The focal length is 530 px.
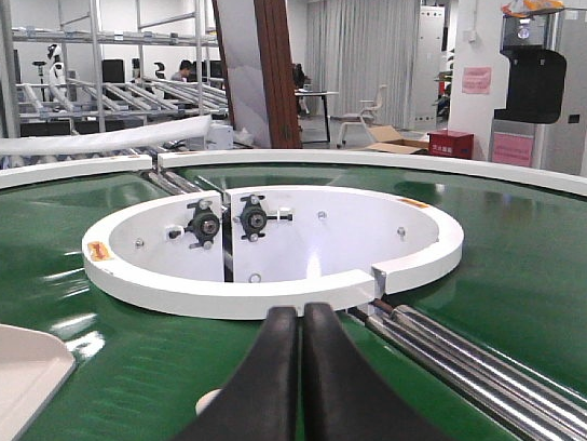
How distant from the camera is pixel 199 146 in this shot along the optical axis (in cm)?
206.3

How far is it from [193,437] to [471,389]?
518mm

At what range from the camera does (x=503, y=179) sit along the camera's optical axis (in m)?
1.468

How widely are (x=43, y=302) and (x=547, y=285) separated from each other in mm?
703

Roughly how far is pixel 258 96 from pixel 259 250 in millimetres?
1126

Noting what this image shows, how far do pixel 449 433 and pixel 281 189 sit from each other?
78.5 cm

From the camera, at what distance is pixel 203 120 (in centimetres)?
201.8

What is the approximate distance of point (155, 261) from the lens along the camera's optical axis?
1.021 meters

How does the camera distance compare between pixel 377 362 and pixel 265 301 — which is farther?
pixel 265 301

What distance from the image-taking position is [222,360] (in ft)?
1.899

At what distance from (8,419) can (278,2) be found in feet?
5.979

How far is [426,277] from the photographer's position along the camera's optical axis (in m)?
0.756

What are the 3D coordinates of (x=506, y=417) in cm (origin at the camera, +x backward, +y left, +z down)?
(-49.1, -19.3, 17.8)

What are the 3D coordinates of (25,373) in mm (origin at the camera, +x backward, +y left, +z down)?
(-549, 271, 154)

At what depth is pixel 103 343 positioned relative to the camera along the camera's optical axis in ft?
2.017

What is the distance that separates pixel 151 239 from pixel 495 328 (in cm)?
63.8

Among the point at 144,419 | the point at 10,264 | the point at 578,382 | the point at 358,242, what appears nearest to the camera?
the point at 144,419

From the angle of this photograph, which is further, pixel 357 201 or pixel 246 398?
pixel 357 201

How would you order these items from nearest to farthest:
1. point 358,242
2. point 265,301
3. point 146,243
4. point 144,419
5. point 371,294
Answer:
1. point 144,419
2. point 265,301
3. point 371,294
4. point 146,243
5. point 358,242

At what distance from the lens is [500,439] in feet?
1.524

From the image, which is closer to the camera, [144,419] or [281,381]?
[281,381]

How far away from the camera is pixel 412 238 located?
1.024m

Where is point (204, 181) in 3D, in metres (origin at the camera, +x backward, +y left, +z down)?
(-1.463, 0.244, -0.109)
